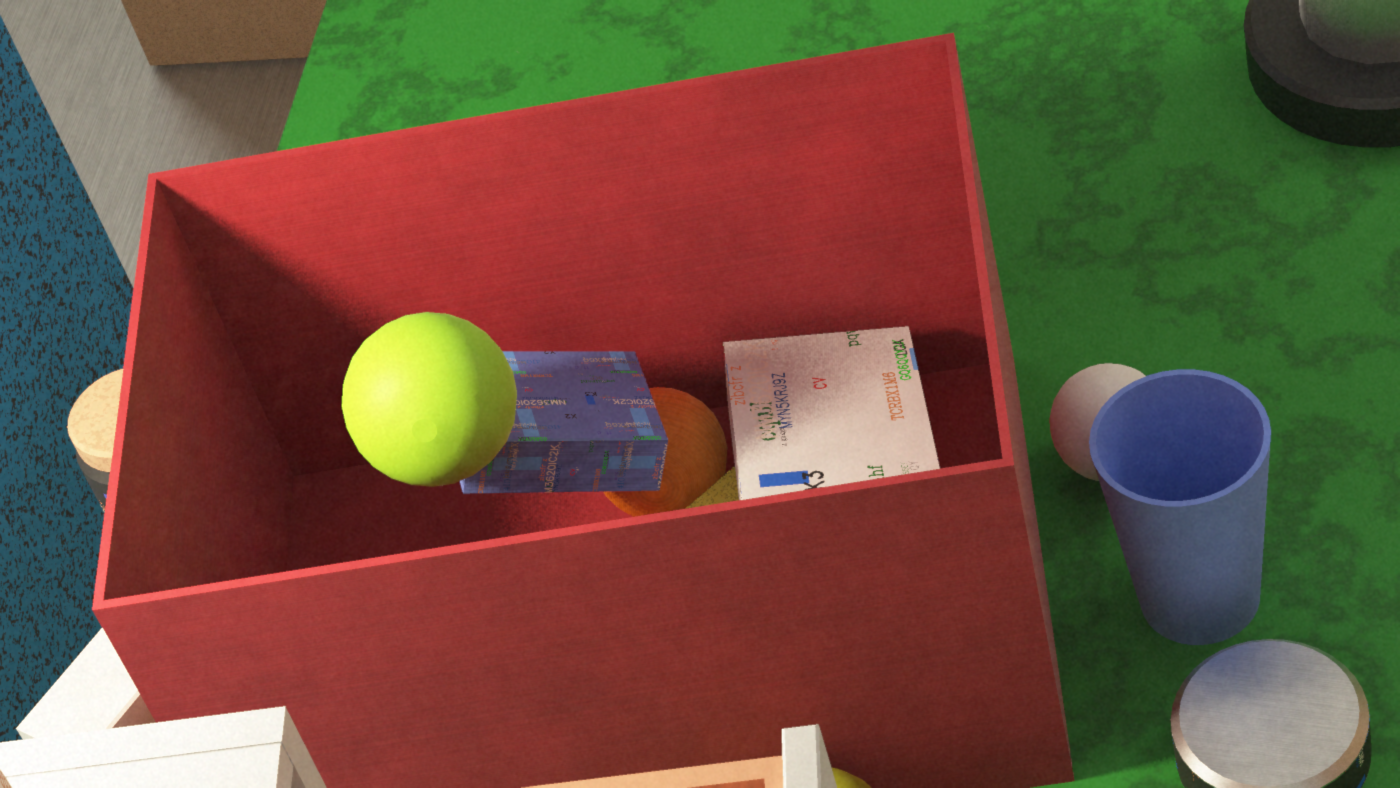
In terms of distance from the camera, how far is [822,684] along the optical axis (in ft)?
4.25

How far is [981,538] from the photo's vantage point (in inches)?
48.30

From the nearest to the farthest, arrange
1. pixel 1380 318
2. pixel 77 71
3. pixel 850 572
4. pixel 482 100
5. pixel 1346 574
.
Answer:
pixel 850 572
pixel 1346 574
pixel 1380 318
pixel 482 100
pixel 77 71

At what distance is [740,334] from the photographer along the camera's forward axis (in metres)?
1.50

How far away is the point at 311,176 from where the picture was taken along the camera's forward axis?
1416 mm

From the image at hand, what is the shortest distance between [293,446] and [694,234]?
0.825ft

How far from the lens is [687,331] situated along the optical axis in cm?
150.2

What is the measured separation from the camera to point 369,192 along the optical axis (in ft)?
4.67

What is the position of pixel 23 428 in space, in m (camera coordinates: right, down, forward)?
(-0.429, 0.022, 1.926)

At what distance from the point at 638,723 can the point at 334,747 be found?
0.13m

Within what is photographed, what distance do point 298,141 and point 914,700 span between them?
24.31 inches

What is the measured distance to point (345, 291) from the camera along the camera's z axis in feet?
4.83

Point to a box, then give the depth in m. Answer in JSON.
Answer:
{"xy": [577, 427], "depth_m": 1.394}

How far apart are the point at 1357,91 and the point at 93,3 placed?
2.11 meters

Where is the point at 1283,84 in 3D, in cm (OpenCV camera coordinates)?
(30.3, -16.1, 157.6)

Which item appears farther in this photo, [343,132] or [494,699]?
[343,132]

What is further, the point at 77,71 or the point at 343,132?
the point at 77,71

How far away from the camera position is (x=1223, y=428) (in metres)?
1.36
